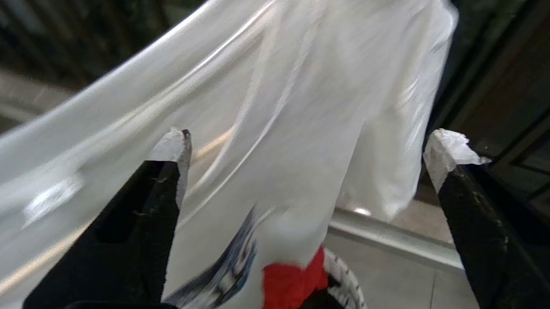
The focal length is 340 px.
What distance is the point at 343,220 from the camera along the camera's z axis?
1017 millimetres

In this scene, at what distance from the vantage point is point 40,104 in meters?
1.097

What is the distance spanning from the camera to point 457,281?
0.968 m

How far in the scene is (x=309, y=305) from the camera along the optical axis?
0.688m
